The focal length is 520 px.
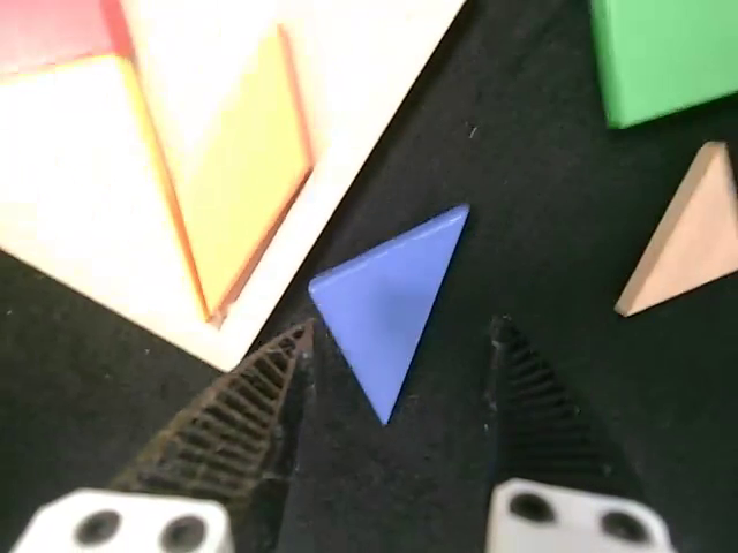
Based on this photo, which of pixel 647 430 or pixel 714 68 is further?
pixel 647 430

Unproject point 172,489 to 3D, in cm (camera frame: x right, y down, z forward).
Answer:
(-2.9, 3.4, 8.2)

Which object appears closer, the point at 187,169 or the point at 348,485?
the point at 187,169

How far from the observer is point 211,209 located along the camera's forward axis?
142 millimetres

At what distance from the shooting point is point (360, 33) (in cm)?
13.1

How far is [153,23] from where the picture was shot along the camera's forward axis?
0.129m

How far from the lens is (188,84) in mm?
134

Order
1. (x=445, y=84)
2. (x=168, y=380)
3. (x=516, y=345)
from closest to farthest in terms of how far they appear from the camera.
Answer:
(x=516, y=345) < (x=445, y=84) < (x=168, y=380)

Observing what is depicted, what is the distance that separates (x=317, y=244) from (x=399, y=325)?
0.108 ft

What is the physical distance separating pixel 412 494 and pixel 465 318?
64 millimetres

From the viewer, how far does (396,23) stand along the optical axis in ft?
0.428

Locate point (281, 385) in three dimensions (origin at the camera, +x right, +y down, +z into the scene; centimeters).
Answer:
(-1.6, 2.4, 10.7)

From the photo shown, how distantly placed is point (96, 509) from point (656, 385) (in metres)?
0.158

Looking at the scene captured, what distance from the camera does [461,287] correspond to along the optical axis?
15.4 cm

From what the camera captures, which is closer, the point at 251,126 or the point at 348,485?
the point at 251,126

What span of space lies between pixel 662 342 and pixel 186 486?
14.3cm

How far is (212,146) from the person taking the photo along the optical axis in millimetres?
138

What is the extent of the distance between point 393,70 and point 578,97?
5.0cm

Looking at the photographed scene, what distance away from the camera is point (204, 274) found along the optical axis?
14.5 cm

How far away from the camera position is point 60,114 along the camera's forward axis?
132 mm

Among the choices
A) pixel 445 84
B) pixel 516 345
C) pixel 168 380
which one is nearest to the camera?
pixel 516 345

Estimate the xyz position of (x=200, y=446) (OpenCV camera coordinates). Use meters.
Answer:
(-0.028, 0.031, 0.091)

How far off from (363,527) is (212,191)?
121 millimetres
